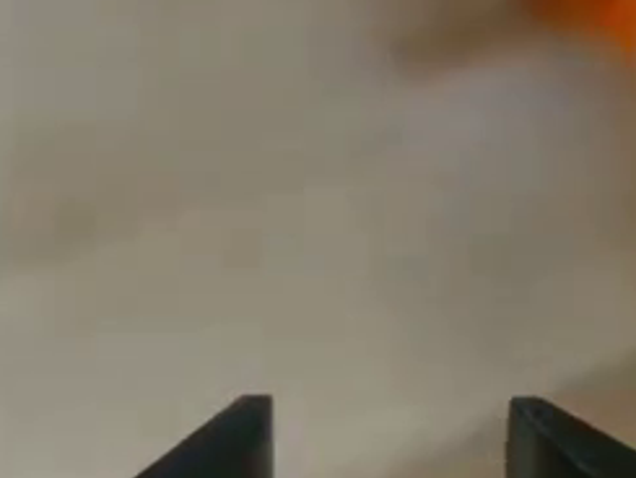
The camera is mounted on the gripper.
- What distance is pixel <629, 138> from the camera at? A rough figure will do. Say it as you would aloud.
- nineteen centimetres
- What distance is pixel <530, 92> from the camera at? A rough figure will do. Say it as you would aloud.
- eighteen centimetres
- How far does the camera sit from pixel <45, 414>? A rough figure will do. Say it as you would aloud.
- seventeen centimetres
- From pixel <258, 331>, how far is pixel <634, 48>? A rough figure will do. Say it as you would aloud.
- nine centimetres
